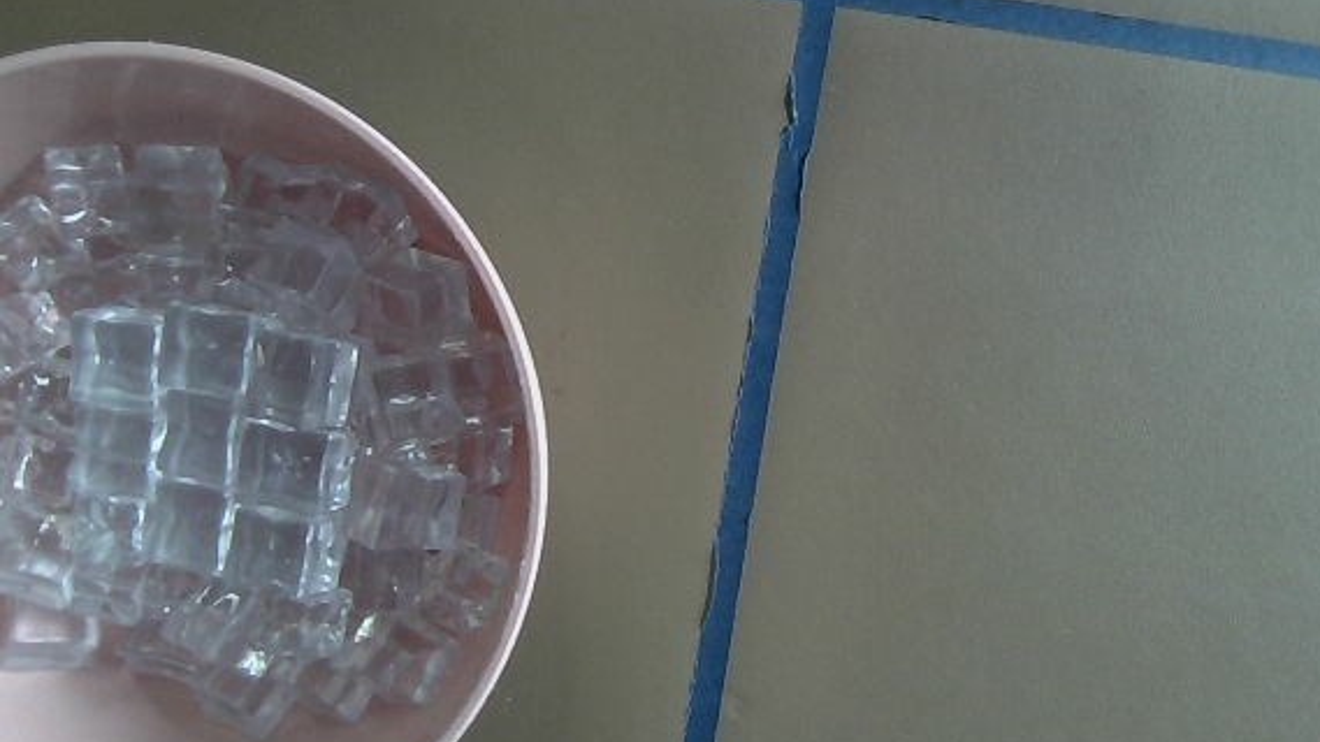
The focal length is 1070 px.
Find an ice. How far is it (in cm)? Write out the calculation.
Position in the image: (302, 381)
Opposite edges: (251, 371), (352, 388)
Span in pixels = √((352 − 251)² + (388 − 371)²) = 102 px
Real span ≈ 2.7 cm
Depth = focal length × real span / span in pixels = 1070 × 2.7 / 102 = 28.3 cm
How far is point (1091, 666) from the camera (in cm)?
34.4
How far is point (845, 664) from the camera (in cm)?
34.6
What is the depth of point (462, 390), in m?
0.29
